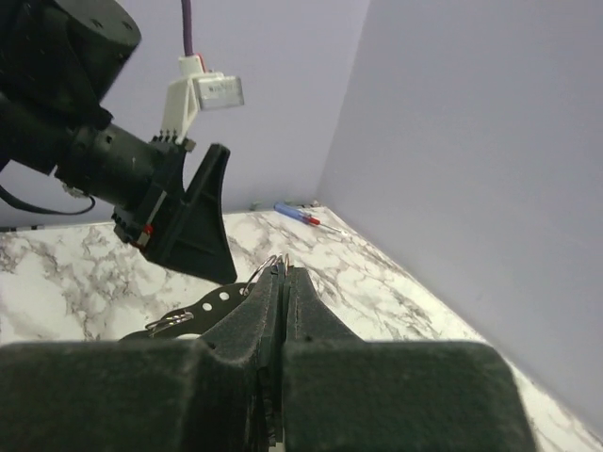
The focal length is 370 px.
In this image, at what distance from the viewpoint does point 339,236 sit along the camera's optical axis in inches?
34.91

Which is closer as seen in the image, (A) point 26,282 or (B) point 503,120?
(A) point 26,282

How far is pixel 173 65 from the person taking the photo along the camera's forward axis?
2.204 feet

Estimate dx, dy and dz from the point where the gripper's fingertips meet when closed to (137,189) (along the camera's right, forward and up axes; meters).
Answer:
(-0.118, 0.124, 0.048)

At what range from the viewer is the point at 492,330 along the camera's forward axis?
689mm

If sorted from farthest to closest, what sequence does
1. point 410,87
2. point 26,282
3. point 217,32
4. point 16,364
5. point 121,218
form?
point 410,87
point 217,32
point 26,282
point 121,218
point 16,364

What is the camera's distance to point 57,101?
8.86 inches

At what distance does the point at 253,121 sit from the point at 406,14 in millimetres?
391

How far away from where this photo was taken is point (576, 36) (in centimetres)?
54.5

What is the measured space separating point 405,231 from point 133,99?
61.1cm

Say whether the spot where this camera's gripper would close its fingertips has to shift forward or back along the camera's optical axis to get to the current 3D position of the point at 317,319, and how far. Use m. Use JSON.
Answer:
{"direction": "back", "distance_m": 0.060}

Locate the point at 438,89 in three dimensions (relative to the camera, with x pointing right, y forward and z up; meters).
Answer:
(0.267, 0.729, 0.276)

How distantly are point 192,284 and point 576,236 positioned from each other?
617 millimetres

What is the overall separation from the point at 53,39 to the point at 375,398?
0.825 feet

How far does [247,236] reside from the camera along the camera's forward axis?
0.784 metres

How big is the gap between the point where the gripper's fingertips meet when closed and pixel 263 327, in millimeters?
64

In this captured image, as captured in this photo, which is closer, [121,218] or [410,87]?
[121,218]

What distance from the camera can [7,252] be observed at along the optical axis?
0.572 meters

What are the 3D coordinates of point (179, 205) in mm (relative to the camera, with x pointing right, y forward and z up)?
(-91, 270, 17)

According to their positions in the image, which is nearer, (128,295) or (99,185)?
(99,185)

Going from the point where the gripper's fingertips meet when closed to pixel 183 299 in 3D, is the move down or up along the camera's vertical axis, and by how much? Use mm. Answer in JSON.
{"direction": "down", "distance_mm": 93}

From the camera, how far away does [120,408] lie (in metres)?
0.029

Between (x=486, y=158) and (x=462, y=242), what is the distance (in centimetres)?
16.6

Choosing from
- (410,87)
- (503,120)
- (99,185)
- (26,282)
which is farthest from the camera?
(410,87)

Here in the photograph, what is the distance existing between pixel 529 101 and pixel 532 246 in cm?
24.1

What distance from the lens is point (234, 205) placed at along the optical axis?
36.24 inches

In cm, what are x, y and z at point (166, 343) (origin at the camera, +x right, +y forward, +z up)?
(-1.3, 3.3, -1.0)
